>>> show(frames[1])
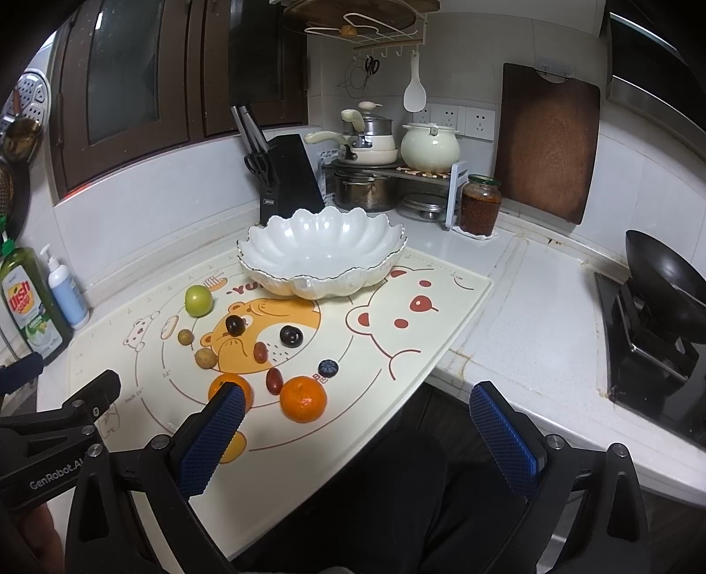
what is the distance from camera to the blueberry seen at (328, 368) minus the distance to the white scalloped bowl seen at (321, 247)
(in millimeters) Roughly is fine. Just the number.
-245
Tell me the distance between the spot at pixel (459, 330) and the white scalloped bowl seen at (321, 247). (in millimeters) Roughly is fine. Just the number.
316
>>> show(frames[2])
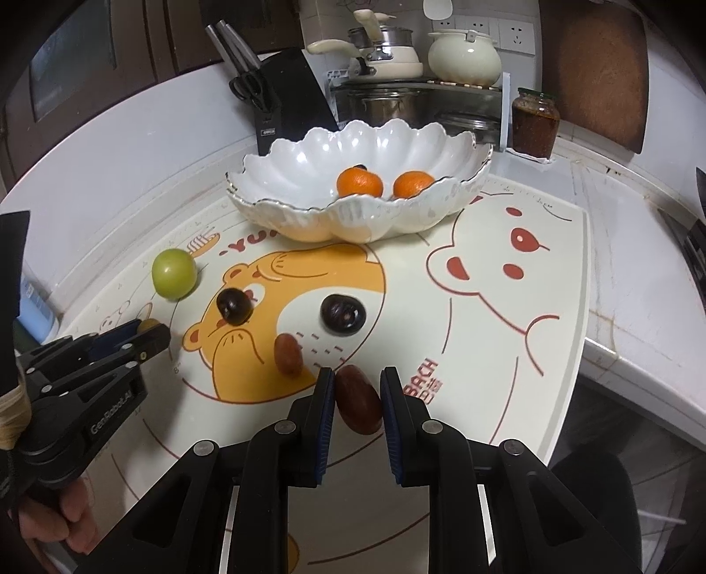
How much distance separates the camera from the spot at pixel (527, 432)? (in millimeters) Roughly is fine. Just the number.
118
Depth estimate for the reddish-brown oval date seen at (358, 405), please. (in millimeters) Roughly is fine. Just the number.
109
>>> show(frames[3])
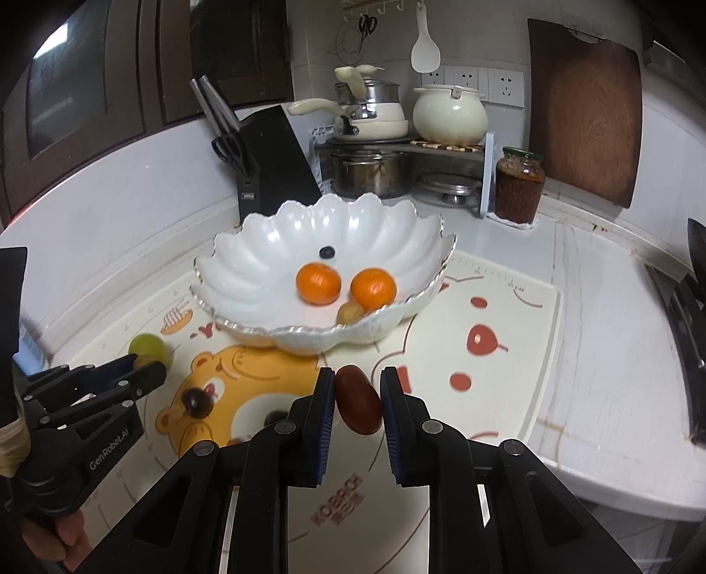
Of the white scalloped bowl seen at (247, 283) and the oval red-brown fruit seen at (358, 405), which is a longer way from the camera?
white scalloped bowl
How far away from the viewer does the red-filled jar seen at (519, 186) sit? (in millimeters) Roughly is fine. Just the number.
403
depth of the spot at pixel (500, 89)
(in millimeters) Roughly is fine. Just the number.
405
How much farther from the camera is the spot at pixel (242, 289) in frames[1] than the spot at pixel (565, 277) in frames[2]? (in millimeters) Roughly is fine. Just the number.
248
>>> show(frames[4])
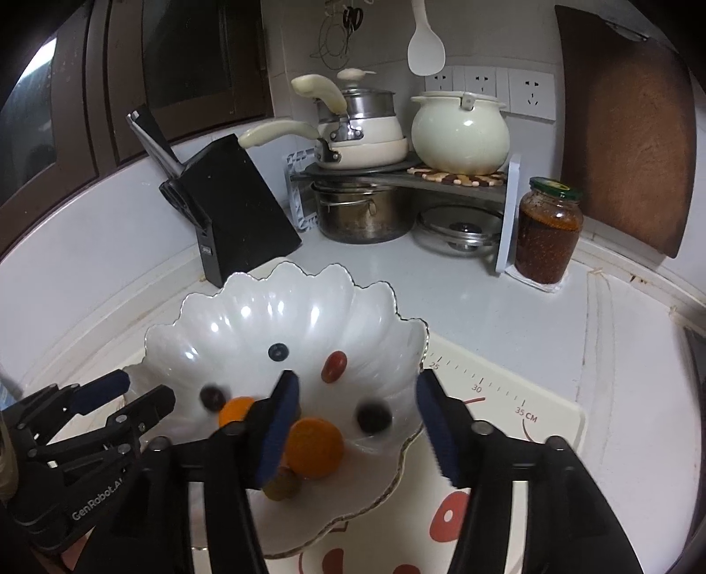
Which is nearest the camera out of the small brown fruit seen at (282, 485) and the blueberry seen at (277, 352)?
small brown fruit
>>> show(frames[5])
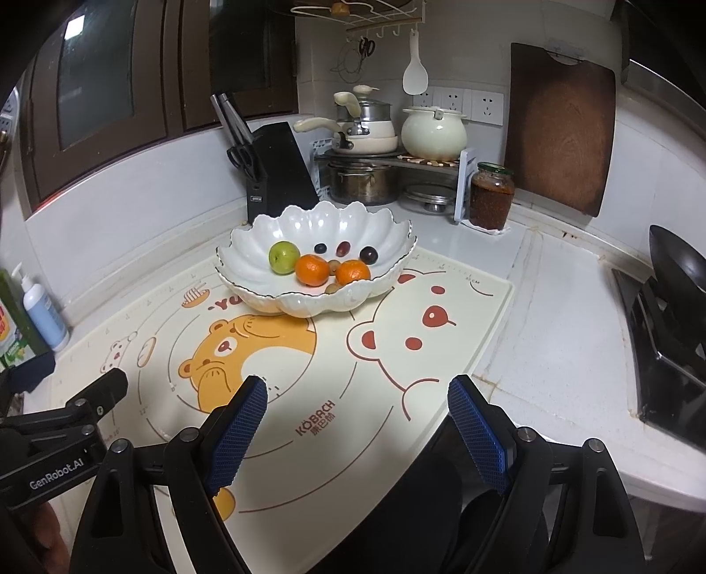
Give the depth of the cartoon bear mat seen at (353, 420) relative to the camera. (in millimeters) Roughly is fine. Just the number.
231
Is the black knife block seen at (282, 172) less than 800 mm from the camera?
Yes
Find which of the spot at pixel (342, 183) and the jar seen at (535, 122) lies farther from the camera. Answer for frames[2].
jar seen at (535, 122)
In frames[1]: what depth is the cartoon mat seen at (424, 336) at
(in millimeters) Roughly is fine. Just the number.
347
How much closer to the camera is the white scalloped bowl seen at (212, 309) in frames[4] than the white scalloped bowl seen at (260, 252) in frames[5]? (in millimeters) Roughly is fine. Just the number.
151
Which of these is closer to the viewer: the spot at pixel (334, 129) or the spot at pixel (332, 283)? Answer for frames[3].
spot at pixel (332, 283)
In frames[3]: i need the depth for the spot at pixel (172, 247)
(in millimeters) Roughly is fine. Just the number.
431
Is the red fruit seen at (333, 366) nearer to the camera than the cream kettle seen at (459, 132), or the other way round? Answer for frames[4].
red fruit
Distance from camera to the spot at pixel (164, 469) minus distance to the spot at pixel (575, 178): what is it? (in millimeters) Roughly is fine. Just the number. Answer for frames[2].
-228
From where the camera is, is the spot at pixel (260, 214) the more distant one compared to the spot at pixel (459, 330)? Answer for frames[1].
Yes
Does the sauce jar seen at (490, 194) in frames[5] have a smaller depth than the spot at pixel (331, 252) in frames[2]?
No
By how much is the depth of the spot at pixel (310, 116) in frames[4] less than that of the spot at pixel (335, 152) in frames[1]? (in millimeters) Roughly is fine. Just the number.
251
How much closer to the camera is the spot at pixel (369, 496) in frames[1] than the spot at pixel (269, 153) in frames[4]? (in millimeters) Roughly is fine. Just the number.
143
